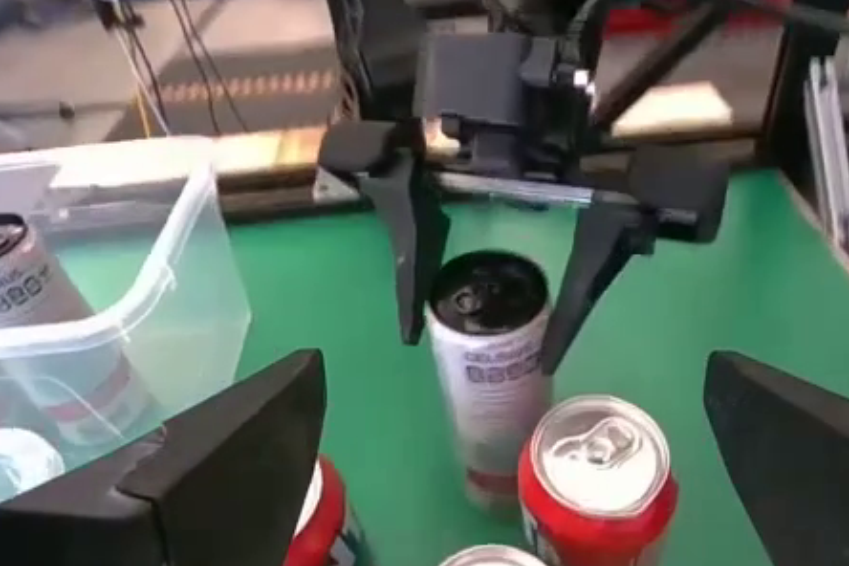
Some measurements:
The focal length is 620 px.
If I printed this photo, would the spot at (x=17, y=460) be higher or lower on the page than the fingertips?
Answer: lower
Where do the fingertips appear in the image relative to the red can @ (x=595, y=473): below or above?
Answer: above
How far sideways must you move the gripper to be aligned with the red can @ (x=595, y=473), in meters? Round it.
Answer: 0.04 meters right
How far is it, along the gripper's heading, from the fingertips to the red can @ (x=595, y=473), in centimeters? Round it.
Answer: 10 centimeters
